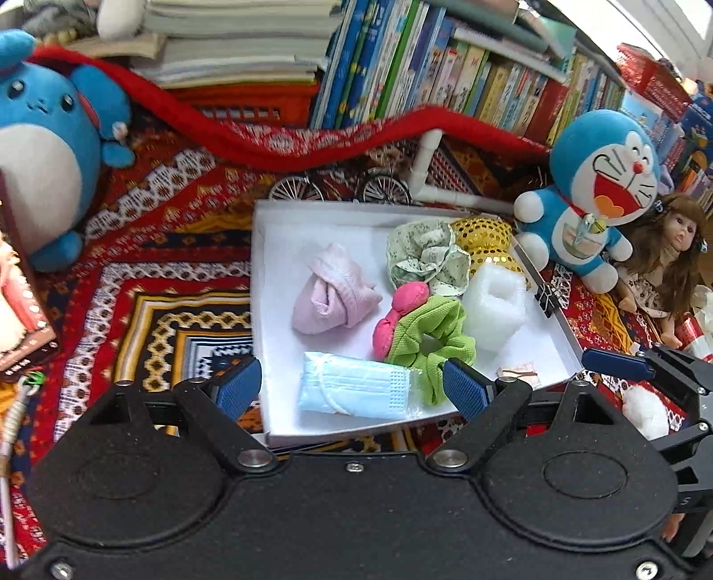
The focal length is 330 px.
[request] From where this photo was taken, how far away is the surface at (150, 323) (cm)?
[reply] 23.8 centimeters
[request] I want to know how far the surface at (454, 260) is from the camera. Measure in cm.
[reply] 29.9 centimeters
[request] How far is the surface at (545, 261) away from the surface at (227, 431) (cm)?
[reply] 41.9 centimeters
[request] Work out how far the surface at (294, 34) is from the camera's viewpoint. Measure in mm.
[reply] 256 millimeters
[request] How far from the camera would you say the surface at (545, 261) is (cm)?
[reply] 37.7 centimeters
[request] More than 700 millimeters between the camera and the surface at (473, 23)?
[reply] No
